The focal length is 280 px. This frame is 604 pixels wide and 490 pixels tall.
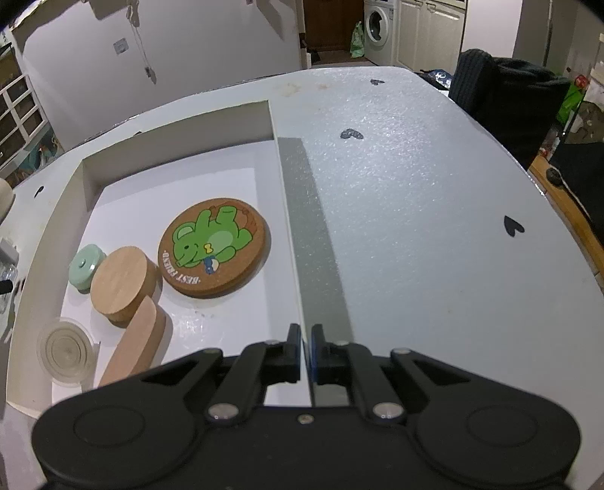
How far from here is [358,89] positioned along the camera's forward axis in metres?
0.384

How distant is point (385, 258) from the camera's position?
0.216m

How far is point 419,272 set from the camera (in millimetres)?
206

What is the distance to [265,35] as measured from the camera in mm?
779

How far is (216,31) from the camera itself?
715 millimetres

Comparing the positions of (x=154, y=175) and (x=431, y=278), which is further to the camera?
(x=154, y=175)

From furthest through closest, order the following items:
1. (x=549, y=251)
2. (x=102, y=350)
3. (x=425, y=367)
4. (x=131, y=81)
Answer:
1. (x=131, y=81)
2. (x=549, y=251)
3. (x=102, y=350)
4. (x=425, y=367)

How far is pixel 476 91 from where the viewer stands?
1.080 feet

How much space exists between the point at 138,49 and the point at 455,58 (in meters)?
1.749

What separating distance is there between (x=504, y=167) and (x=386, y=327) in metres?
0.264

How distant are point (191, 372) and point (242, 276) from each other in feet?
0.458

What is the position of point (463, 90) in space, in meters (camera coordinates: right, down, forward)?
(0.255, -0.282, 0.347)

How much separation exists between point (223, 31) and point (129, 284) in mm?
1013

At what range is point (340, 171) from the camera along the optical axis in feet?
0.896

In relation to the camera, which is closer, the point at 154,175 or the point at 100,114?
the point at 154,175

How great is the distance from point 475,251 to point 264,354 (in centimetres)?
20.5

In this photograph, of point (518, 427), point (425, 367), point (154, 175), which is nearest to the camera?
point (518, 427)

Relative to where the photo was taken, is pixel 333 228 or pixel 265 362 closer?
pixel 265 362

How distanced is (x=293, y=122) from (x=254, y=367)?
0.334 m

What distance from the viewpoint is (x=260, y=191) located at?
0.863 feet

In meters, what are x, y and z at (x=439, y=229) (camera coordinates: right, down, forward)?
(0.115, -0.028, 0.227)

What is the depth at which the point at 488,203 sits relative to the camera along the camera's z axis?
0.241 metres

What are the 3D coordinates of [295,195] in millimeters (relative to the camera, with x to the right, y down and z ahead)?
(-12, -62, 258)
